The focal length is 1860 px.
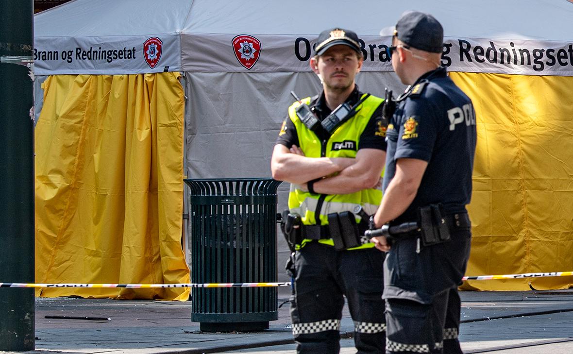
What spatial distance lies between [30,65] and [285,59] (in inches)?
323

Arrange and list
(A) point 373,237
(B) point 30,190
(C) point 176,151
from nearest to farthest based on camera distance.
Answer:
(A) point 373,237 → (B) point 30,190 → (C) point 176,151

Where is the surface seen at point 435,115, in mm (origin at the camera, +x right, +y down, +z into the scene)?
(618, -254, 7742)

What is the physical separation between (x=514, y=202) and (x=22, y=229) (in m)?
10.2

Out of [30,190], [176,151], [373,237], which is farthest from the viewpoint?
[176,151]

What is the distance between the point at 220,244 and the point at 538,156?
8.10 metres

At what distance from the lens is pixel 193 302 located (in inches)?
641

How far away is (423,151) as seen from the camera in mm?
7625

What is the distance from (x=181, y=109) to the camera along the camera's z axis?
70.1 feet

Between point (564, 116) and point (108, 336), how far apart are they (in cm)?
934

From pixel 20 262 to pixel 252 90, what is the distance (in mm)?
8611

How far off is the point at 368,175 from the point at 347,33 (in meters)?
0.78

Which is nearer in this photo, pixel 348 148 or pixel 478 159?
pixel 348 148

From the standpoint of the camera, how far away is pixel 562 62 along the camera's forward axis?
23.4 metres

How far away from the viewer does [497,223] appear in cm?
2280

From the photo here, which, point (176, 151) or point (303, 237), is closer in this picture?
point (303, 237)

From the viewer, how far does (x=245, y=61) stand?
21781 millimetres

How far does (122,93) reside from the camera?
2184 centimetres

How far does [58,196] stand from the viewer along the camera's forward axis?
22.1 meters

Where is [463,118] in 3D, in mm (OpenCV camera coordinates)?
(748, -248, 7875)

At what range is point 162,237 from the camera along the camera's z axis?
2130cm

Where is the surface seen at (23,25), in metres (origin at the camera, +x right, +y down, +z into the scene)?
(-1.96, -1.13, 13.87)

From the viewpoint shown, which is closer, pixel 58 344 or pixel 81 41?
pixel 58 344
